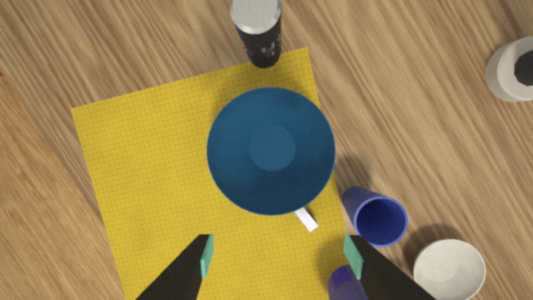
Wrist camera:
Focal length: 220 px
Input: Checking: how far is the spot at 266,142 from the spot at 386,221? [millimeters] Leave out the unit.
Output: 209
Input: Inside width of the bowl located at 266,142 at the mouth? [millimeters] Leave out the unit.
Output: 163
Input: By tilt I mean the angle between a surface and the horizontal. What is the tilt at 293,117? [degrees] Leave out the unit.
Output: 54
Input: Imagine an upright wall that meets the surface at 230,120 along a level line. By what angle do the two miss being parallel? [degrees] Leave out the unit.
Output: 25
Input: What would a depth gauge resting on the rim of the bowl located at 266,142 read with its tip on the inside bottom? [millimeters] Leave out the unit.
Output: 80
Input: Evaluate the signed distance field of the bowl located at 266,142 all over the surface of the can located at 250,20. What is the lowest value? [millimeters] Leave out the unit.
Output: 45
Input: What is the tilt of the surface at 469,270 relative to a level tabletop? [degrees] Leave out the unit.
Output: 42
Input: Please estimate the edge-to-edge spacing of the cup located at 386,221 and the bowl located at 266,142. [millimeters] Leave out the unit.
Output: 48
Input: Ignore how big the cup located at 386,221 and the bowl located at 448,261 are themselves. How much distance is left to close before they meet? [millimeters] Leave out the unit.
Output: 90
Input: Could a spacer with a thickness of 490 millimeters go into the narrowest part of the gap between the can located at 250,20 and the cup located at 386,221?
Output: no
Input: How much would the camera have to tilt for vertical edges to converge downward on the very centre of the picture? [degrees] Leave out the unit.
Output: 6
